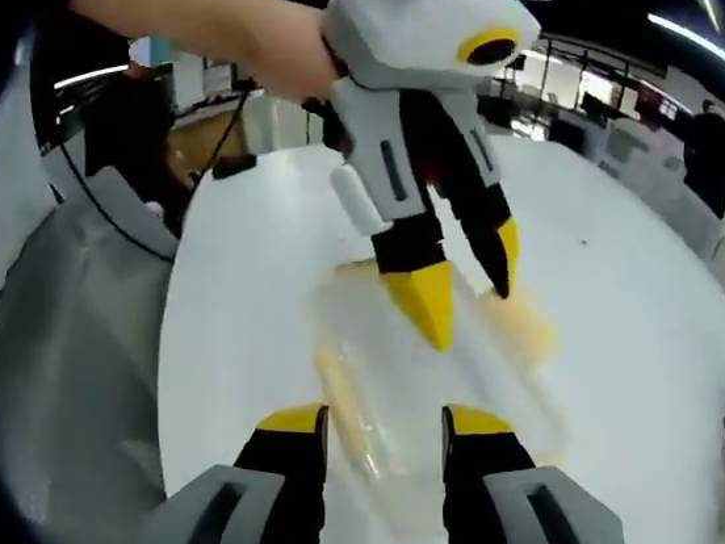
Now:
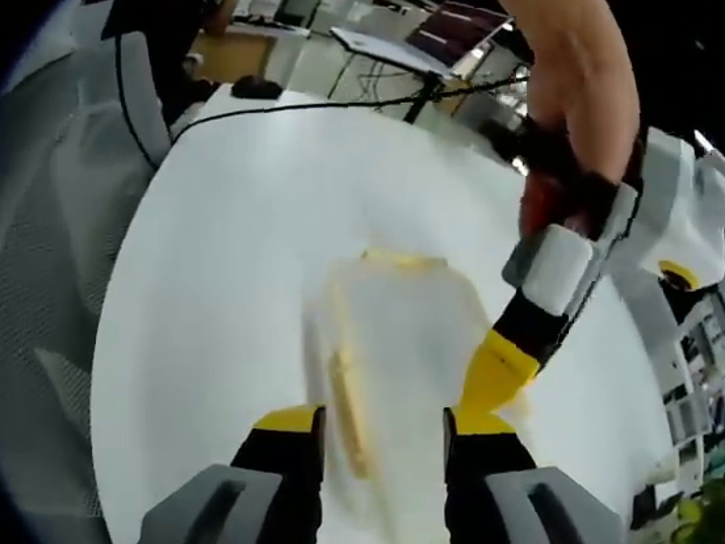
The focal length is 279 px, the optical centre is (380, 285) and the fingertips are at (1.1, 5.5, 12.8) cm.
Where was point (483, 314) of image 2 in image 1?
[470, 287]
